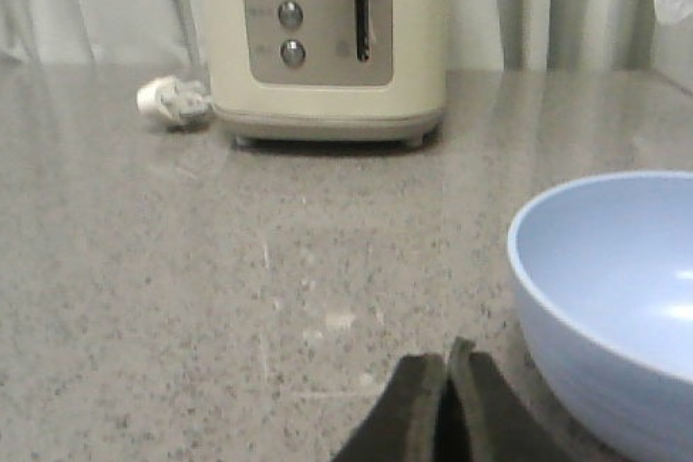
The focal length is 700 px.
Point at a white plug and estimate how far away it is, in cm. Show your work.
Position in the image: (175, 103)
Opposite edges: (174, 77), (174, 125)
Size in the image = 125 - 77 = 48 px
Real size ≈ 3.3 cm
Distance = focal length × real size / size in the image = 700 × 3.3 / 48 = 48.1 cm
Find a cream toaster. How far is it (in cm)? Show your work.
Position in the image: (323, 29)
Opposite edges: (205, 36), (446, 36)
Size in the image = 446 - 205 = 241 px
Real size ≈ 14.2 cm
Distance = focal length × real size / size in the image = 700 × 14.2 / 241 = 41.2 cm
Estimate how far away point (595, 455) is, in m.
0.214
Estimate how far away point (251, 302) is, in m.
0.285
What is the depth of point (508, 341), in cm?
26.6
